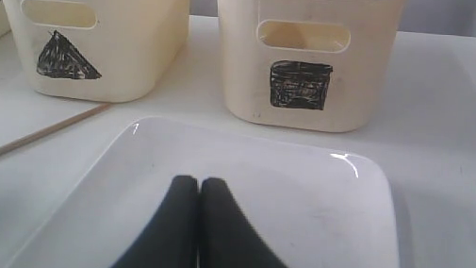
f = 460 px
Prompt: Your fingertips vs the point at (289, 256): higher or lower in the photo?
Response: Higher.

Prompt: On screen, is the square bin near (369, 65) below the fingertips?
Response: No.

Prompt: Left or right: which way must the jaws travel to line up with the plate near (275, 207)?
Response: Right.

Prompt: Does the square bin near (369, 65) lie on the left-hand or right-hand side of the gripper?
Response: Right.

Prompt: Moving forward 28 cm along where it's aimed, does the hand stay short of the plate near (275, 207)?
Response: No.

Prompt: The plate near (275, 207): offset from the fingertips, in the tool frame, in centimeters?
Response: Right: 6.3 cm, then down: 14.4 cm, then forward: 20.6 cm.

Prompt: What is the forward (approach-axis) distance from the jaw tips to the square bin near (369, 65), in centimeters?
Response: Around 27.7 cm.

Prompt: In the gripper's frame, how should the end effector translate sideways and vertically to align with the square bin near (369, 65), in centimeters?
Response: Right: 15.0 cm, then down: 5.2 cm.

